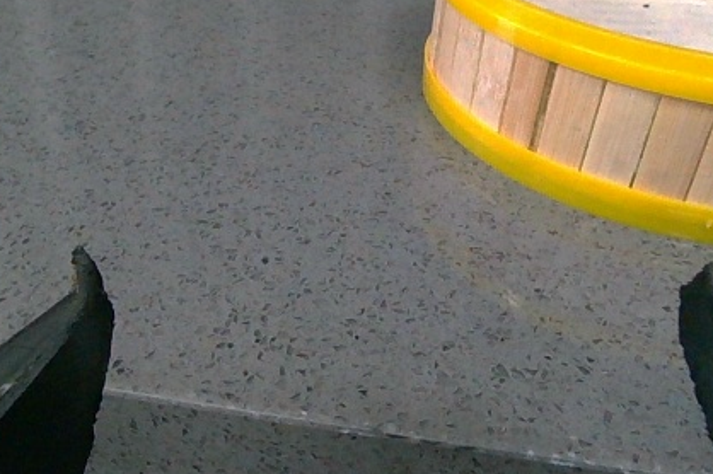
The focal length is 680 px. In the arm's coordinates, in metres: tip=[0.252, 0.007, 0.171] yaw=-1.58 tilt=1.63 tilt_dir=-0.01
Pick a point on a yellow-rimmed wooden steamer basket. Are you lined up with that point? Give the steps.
Yellow-rimmed wooden steamer basket: at (691, 138)
Where the gripper would land, going straight down: below the image
Gap right in the image ≈ 0.111 m
Gap up in the image ≈ 0.121 m
Image right, in the arm's axes = (cos(yaw), sin(yaw)) = (cos(-1.58), sin(-1.58)) = (-0.009, -1.000)
Image up, in the arm's axes = (-sin(yaw), cos(yaw)) = (1.000, -0.009)
Move = gap right × image right + gap up × image up = 0.111 × (-0.009, -1.000) + 0.121 × (1.000, -0.009) = (0.120, -0.112) m
Goal = tip + move = (0.252, 0.007) + (0.120, -0.112) = (0.372, -0.105) m
Distance to move = √(0.120² + (-0.112)²) = 0.164 m
Lined up (within 0.02 m)? 0.164 ≥ 0.02, so no
